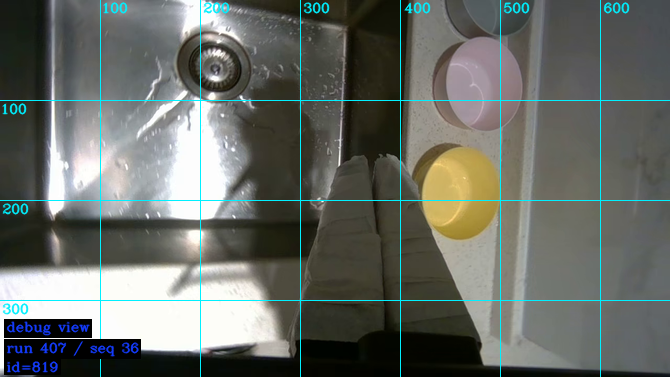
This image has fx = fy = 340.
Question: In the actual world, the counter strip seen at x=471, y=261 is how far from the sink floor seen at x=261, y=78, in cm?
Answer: 46.0cm

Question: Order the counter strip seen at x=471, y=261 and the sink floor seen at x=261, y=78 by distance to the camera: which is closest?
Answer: The counter strip

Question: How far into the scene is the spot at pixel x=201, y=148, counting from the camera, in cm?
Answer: 57.3cm

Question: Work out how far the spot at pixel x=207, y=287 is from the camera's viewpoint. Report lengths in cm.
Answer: 38.0cm

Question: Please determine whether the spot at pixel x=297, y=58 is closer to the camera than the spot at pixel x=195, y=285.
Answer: No

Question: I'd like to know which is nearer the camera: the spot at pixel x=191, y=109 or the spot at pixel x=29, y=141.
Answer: The spot at pixel x=29, y=141

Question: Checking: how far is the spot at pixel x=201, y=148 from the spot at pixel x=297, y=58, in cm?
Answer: 23.9cm

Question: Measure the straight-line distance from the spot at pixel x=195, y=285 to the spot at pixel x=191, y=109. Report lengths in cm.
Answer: 32.3cm

